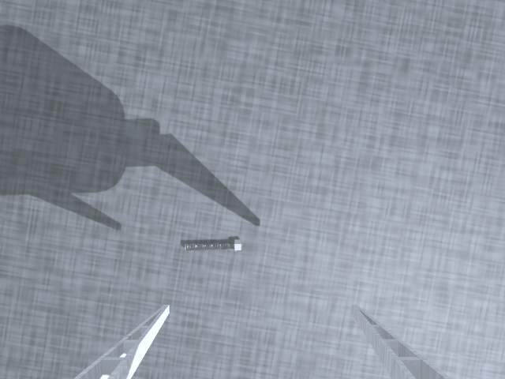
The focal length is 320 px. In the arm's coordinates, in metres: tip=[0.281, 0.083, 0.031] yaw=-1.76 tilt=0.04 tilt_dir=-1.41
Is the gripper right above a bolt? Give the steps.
Bolt: pixel (215, 246)
Where the gripper would land: (255, 268)
Error right in the image ≈ -0.028 m
Error up in the image ≈ 0.017 m
Image right, in the arm's axes = (cos(yaw), sin(yaw)) = (cos(-1.76), sin(-1.76)) = (-0.188, -0.982)
Image up, in the arm's axes = (-sin(yaw), cos(yaw)) = (0.982, -0.188)
Move = error right · image right + error up · image up = -0.028 · (-0.188, -0.982) + 0.017 · (0.982, -0.188) = (0.022, 0.024) m
Goal = tip + move = (0.281, 0.083) + (0.022, 0.024) = (0.303, 0.107) m
Length of the move = √(0.022² + 0.024²) = 0.033 m
Lined up (within 0.02 m)? 0.033 ≥ 0.02, so no
